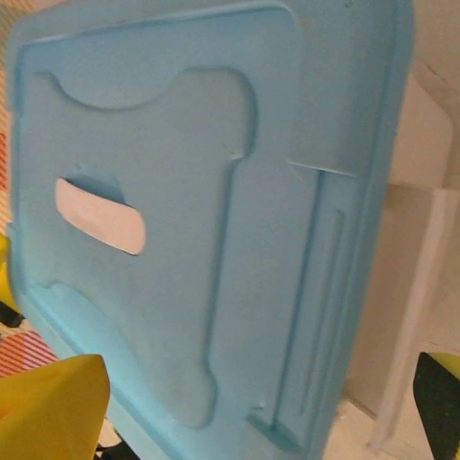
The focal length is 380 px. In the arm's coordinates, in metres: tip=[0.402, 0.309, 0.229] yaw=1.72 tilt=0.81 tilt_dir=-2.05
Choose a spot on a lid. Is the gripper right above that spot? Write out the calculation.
Lid: at (194, 192)
Going straight down, the gripper lands at: (340, 336)
Gap right in the picture ~ -0.064 m
Gap up in the picture ~ 0.051 m
Picture right, in the arm's axes = (cos(yaw), sin(yaw)) = (cos(1.72), sin(1.72)) = (-0.149, 0.989)
Picture up, in the arm's axes = (-sin(yaw), cos(yaw)) = (-0.989, -0.149)
Move = gap right * picture right + gap up * picture up = -0.064 * (-0.149, 0.989) + 0.051 * (-0.989, -0.149) = (-0.041, -0.071) m
Goal = tip + move = (0.402, 0.309) + (-0.041, -0.071) = (0.361, 0.238) m
Distance to move = sqrt((-0.041)**2 + (-0.071)**2) = 0.082 m
Lined up (within 0.02 m)? 0.082 >= 0.02, so no
